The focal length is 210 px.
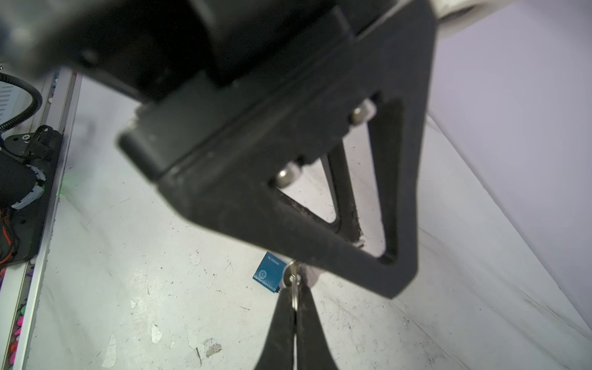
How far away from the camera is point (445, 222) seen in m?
0.362

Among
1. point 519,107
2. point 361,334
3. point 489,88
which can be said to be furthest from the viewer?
point 489,88

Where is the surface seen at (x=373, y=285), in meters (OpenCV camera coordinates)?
(0.026, 0.032, 0.067)

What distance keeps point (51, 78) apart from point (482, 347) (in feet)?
2.765

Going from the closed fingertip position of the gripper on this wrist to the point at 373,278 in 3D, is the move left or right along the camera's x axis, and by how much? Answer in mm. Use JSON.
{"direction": "right", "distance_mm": 27}

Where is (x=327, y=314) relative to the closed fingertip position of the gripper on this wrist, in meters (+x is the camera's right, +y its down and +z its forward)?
(0.048, 0.119, 0.182)

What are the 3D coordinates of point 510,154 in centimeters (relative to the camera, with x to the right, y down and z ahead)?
(40.0, -4.1, 38.1)

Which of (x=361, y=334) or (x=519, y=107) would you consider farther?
(x=519, y=107)

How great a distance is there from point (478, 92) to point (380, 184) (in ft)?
1.684

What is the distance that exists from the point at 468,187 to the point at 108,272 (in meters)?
0.603

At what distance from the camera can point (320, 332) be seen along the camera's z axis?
67 millimetres

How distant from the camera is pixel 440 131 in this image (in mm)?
465

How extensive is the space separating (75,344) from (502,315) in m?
0.555

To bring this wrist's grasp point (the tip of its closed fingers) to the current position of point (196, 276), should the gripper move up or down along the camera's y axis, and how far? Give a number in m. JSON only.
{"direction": "down", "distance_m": 0.072}

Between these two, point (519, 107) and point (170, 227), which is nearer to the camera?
point (170, 227)

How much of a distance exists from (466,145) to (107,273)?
0.667m

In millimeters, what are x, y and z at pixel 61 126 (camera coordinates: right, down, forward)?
(-401, -85, 359)

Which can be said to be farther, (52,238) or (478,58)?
(478,58)

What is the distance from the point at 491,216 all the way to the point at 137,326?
1.873 feet

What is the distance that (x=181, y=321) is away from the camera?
10.02 inches

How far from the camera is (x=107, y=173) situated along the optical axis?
0.330 metres

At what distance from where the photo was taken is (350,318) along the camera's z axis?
278 millimetres

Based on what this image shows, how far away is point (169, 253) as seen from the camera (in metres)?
0.288

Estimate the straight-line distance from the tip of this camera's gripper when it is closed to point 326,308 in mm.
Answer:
222

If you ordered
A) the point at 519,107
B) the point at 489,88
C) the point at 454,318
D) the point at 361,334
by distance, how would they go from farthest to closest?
the point at 489,88 > the point at 519,107 > the point at 454,318 > the point at 361,334

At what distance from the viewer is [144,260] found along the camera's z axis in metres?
0.280

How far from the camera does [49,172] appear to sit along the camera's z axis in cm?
30.7
